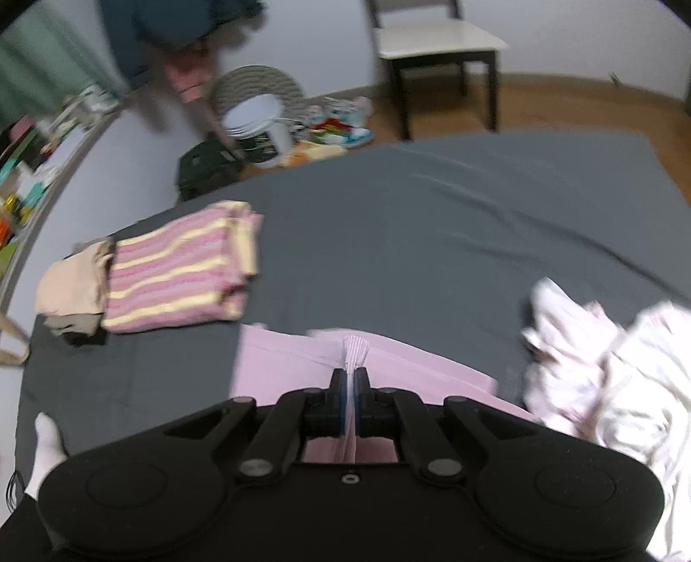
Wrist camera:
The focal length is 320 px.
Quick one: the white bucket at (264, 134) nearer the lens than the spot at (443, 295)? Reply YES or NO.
NO.
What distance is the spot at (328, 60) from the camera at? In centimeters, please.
121.4 centimeters.
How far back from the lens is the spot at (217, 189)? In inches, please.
47.8 inches.
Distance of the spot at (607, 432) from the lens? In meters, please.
0.191 meters.
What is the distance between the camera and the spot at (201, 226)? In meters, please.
0.399 meters.
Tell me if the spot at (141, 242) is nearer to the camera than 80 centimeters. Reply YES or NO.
YES.
